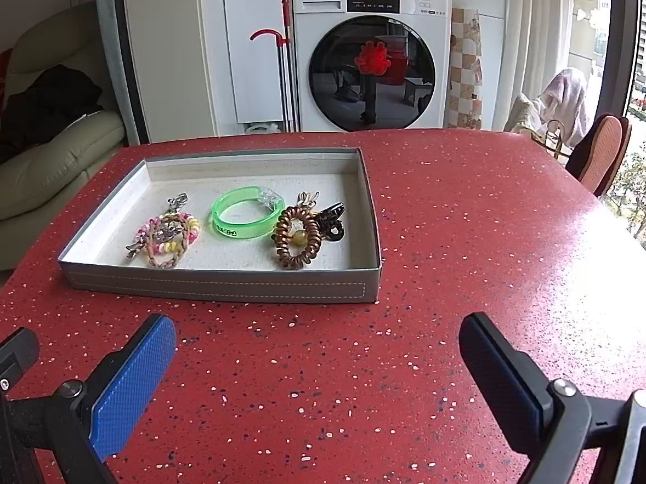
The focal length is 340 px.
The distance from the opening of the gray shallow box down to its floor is 3.1 centimetres.
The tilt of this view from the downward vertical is 50 deg.
